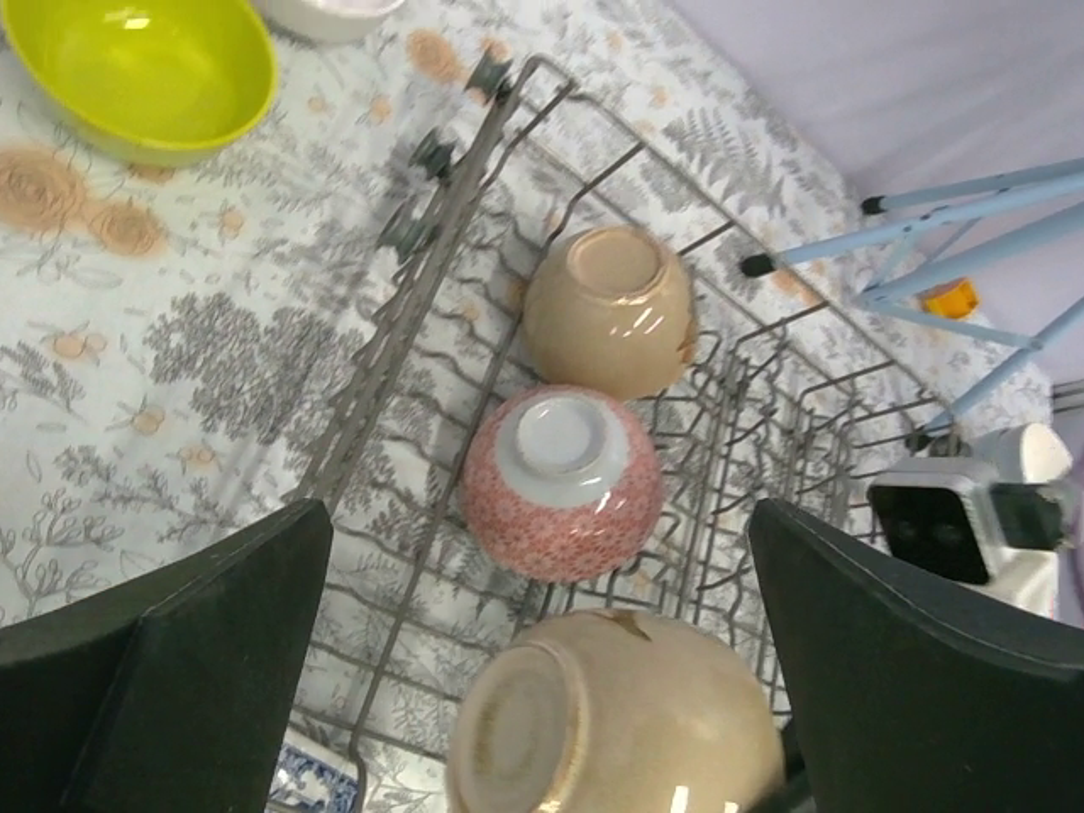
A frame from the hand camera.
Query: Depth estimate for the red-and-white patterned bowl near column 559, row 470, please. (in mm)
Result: About 364 millimetres.
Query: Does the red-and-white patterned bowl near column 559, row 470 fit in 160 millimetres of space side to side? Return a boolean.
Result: True
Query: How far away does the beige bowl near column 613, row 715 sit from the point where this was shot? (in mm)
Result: About 207 millimetres.
